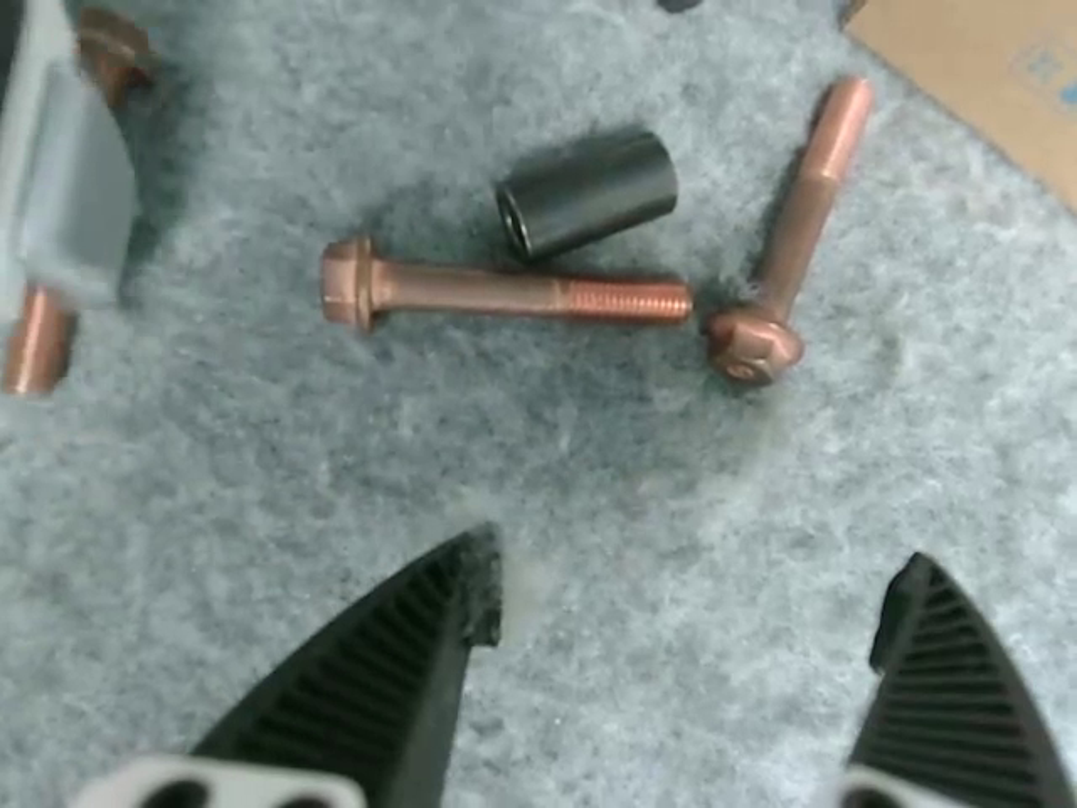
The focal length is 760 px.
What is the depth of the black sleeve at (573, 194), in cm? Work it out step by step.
Actual span ~ 3.6 cm
Edges: (502, 222), (671, 158)
Apparent span = sqrt((671 - 502)**2 + (222 - 158)**2) = 181 px
Depth = focal length * actual span / apparent span = 760 * 3.6 / 181 = 15.1 cm
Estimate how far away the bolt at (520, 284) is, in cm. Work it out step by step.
Actual span ~ 7.2 cm
Edges: (322, 284), (682, 284)
Apparent span = 682 - 322 = 360 px
Depth = focal length * actual span / apparent span = 760 * 7.2 / 360 = 15.2 cm
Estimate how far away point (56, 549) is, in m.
0.14
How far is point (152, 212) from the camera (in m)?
0.15
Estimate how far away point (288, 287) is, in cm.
15.4
